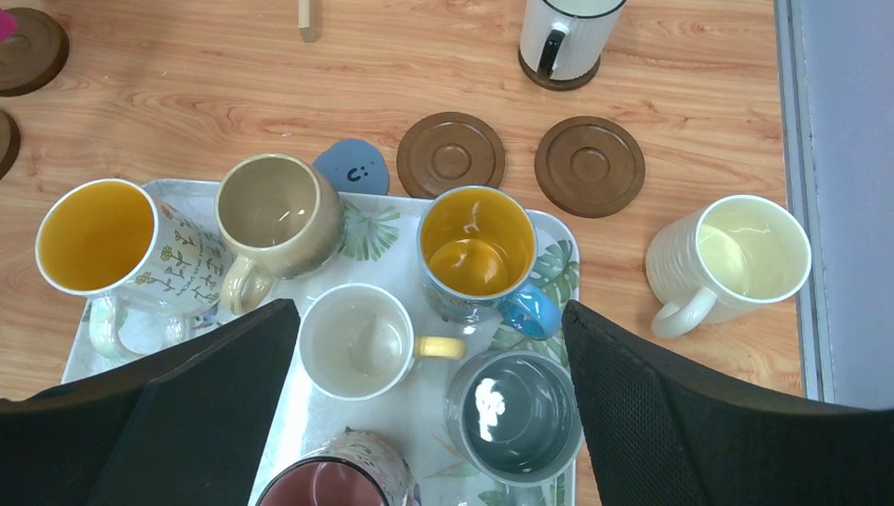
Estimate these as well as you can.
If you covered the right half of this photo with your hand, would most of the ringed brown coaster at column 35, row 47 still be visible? Yes.
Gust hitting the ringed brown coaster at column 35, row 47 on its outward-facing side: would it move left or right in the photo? Right.
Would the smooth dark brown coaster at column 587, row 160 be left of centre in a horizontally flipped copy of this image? Yes.
